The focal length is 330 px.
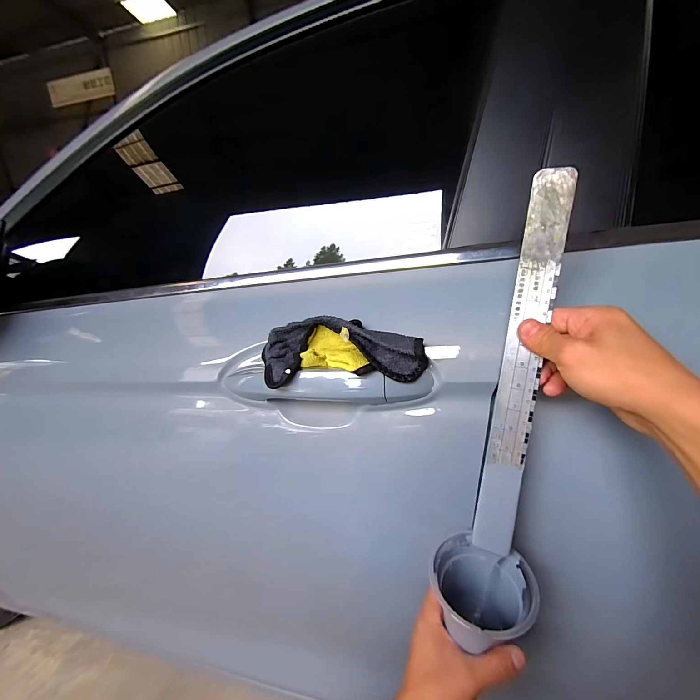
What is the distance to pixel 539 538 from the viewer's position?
0.361 metres

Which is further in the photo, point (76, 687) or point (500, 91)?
point (76, 687)

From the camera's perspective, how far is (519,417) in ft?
1.005

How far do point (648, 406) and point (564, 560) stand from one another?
9.53 inches

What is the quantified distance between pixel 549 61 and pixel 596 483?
45.8 cm

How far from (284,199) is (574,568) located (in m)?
1.189

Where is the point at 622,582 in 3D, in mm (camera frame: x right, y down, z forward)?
(284, 244, 353)

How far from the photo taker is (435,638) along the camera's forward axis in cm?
32.6

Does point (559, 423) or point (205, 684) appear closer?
point (559, 423)

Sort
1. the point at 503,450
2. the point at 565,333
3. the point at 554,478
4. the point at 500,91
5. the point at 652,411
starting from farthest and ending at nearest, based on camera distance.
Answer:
the point at 500,91 > the point at 554,478 > the point at 503,450 > the point at 565,333 > the point at 652,411

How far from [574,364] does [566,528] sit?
211 millimetres

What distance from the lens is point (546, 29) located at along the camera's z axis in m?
0.391

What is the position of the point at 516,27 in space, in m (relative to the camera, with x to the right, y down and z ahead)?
(0.194, -0.378, 0.399)

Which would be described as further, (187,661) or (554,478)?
(187,661)

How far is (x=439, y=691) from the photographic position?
0.301 metres

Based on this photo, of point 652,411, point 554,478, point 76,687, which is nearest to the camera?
point 652,411

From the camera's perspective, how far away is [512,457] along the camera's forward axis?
31.0cm

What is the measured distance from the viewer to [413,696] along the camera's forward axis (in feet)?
0.999

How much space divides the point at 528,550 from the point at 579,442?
0.135 metres

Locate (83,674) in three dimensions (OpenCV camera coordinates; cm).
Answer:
(-71.1, 86.6, 84.9)

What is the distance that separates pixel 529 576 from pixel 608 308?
25.1 cm

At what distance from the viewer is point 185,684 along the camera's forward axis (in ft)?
2.696

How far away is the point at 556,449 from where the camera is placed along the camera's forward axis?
34.1 cm
